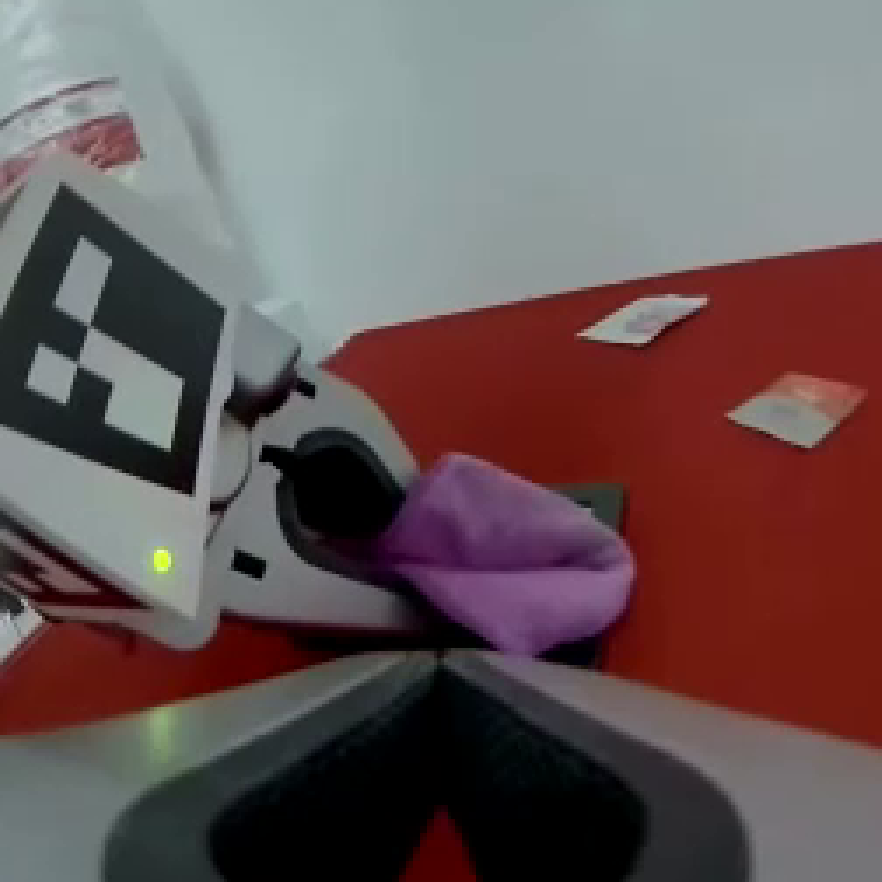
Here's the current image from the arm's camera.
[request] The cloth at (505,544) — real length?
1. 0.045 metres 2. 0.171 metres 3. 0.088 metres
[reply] 3
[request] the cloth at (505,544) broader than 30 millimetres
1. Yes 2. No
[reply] 1
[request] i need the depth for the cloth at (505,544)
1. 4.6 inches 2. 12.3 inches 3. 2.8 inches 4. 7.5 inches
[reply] 4
